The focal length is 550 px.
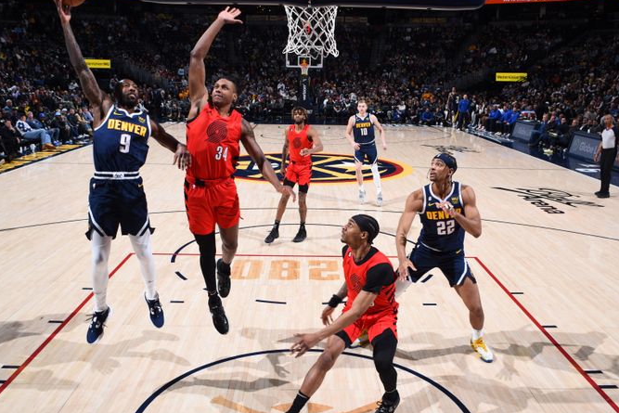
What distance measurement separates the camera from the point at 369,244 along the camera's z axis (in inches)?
145

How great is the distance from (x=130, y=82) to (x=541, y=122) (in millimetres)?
17829

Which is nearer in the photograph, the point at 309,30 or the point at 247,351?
the point at 247,351

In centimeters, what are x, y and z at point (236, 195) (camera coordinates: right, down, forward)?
(-59, -9, 443)

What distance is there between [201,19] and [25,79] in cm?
1460

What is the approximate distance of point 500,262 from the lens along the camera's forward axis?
23.5 ft

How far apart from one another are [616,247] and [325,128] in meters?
16.5

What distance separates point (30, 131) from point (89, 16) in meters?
21.6

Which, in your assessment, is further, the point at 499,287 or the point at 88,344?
the point at 499,287

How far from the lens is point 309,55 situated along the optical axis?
16.0 m

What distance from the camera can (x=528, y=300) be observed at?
5930 mm

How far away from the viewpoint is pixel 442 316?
18.1 ft

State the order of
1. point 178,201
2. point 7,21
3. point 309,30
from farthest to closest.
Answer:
point 7,21 > point 309,30 > point 178,201

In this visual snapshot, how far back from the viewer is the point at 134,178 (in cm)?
422

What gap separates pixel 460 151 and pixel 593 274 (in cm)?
1083

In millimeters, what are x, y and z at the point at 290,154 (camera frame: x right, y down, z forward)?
(-282, -751, 7886)

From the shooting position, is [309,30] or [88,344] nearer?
[88,344]

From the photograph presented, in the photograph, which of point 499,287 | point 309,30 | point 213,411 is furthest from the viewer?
point 309,30

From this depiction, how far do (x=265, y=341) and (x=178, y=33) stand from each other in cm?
3353

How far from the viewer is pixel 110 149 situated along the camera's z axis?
4.09m

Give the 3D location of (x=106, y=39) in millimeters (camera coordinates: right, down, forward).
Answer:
(-12003, -9865, 32062)

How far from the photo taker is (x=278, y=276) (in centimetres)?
650

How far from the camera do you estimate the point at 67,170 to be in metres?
12.9
